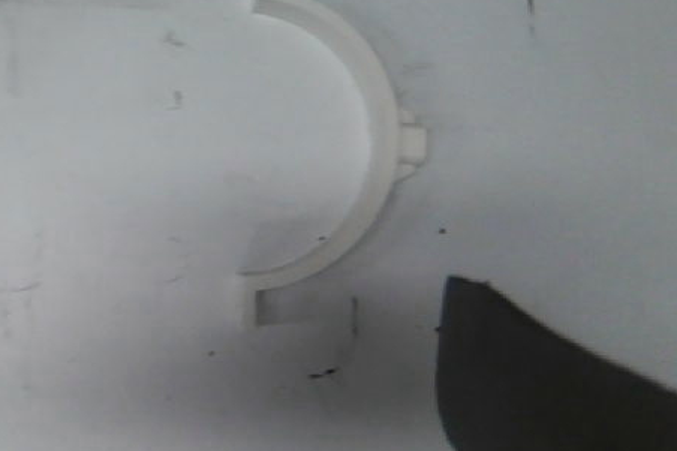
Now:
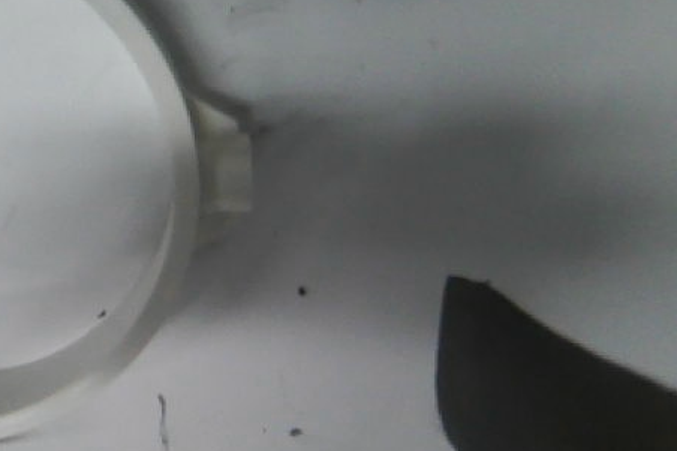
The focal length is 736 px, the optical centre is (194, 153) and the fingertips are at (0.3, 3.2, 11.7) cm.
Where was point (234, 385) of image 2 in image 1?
[400, 292]
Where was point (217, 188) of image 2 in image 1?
[406, 151]
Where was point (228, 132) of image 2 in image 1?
[412, 123]
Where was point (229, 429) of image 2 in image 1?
[396, 324]
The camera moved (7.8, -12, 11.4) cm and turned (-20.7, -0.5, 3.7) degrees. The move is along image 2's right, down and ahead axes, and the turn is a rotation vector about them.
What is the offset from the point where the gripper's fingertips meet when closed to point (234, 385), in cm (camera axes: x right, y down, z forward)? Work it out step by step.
In image 1: (400, 292)
Lens distortion: small
Corrected for the turn = (400, 292) rotated by (20.7, 0.5, -3.7) degrees = (407, 9)
Parallax in y = 9 - 385 = -376 px
Pixels from centre = 9 - 153 = -144 px
Depth = (focal length * move down - pixels from centre * move ahead) / parallax = (736 * (-12) - (-144) * 11.4) / (-376) = (-8832 - (-1641.6)) / (-376) = -7190.4 / (-376) = 19.1 cm
Right of the camera = (x - centre x) * depth / focal length = (234 - 194) * 19.1 / 736 = 1.0 cm
Down from the camera = (y - centre y) * depth / focal length = (385 - 153) * 19.1 / 736 = 6.0 cm
Offset = (right, down, depth) - fingertips = (1.0, 6.0, 19.1) - (0.3, 3.2, 11.7) = (0.7, 2.8, 7.4) cm
Would closing now pinch that exact spot? no
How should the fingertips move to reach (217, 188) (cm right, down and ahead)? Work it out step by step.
In image 1: (406, 151)
Lens distortion: small
Corrected for the turn = (406, 151) rotated by (20.7, 0.5, -3.7) degrees = (419, -143)
Parallax in y = -143 - 188 = -331 px
Pixels from centre = -143 - 153 = -296 px
Depth = (focal length * move down - pixels from centre * move ahead) / parallax = (736 * (-12) - (-296) * 11.4) / (-331) = (-8832 - (-3374.4)) / (-331) = -5457.6 / (-331) = 16.5 cm
Right of the camera = (x - centre x) * depth / focal length = (217 - 194) * 16.5 / 736 = 0.5 cm
Down from the camera = (y - centre y) * depth / focal length = (188 - 153) * 16.5 / 736 = 0.8 cm
Offset = (right, down, depth) - fingertips = (0.5, 0.8, 16.5) - (0.3, 3.2, 11.7) = (0.2, -2.4, 4.8) cm
Would closing now pinch that exact spot? no
